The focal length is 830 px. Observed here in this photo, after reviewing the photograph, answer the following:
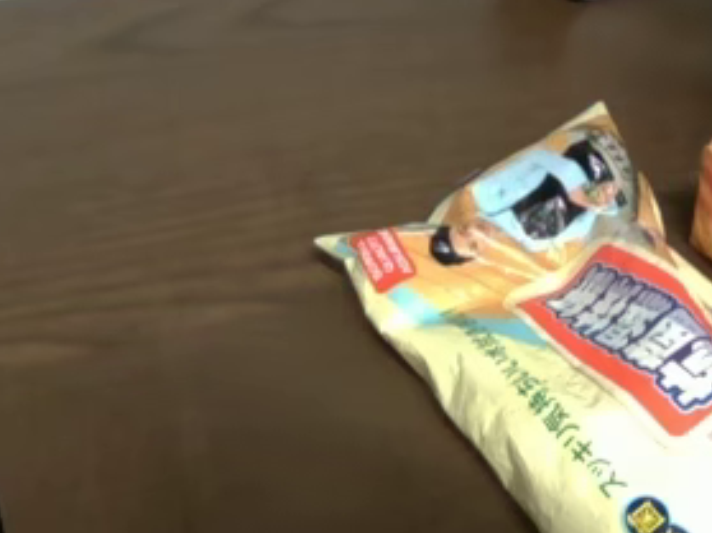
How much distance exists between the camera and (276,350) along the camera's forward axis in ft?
1.022

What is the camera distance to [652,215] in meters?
0.300

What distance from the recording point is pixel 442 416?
0.282m

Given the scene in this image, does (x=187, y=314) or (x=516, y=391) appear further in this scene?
(x=187, y=314)

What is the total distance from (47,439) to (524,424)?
165mm

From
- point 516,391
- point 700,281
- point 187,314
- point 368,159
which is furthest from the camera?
point 368,159

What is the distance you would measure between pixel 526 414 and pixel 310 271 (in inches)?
4.96

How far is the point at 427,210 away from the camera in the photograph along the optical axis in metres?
0.359

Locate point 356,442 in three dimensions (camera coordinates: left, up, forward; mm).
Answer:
(0, -58, 279)

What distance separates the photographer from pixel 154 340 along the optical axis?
32.1cm

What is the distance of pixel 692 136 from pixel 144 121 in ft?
0.897

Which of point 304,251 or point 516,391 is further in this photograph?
point 304,251

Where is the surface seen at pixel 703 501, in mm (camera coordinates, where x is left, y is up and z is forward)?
(-88, -59, 209)

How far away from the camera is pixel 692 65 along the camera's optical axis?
41.9cm

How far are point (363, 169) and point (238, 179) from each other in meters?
0.058

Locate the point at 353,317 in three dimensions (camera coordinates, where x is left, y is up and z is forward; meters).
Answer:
(0.001, -0.019, 0.319)

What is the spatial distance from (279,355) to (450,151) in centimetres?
13.8

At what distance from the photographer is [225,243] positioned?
0.357 m

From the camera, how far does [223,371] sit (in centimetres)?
30.7

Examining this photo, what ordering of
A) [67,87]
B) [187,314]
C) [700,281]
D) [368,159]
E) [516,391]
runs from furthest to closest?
1. [67,87]
2. [368,159]
3. [187,314]
4. [700,281]
5. [516,391]

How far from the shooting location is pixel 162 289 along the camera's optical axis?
341 mm

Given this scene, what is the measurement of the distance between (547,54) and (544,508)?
0.931 feet

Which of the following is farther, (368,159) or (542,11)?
(542,11)
